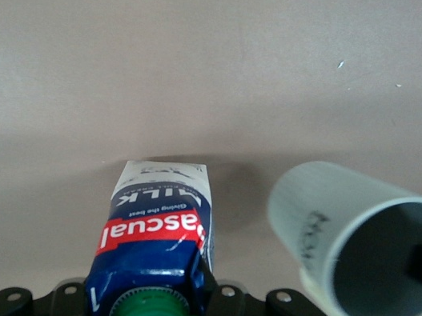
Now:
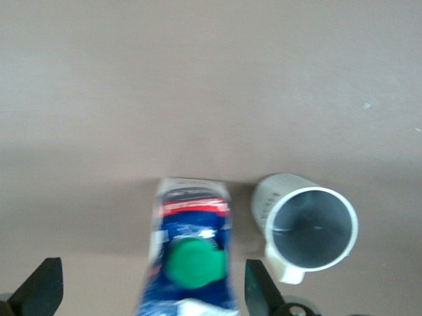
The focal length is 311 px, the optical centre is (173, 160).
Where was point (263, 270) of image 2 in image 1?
on the gripper
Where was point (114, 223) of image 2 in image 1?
[67, 246]
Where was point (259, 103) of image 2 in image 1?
[216, 78]
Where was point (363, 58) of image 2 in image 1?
[333, 6]
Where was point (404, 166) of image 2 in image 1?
[389, 129]
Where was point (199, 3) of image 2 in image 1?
out of view
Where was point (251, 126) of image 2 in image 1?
[210, 107]
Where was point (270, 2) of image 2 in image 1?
out of view
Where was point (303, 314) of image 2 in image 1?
on the gripper
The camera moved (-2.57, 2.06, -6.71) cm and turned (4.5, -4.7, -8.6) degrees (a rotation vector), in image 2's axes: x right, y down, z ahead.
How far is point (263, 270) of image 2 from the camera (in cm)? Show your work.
In image 1: it moves with the camera, so can't triangulate
Depth ≈ 13.7 cm
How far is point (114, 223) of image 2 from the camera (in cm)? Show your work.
In image 1: (67, 246)
Lens distortion: small
Without the rotation = (67, 246) rotated by (-4.5, 4.7, 8.6) degrees = (79, 255)
Parallax in x = 79 - 114 = -35 px
Pixels from centre = 79 - 173 = -94 px
Depth = (focal length × move right - pixels from centre × move ahead) / parallax = (311 × (-2.57) - (-94) × (-6.71)) / (-35) = (-799.27 - 630.74) / (-35) = -1430.01 / (-35) = 40.9 cm
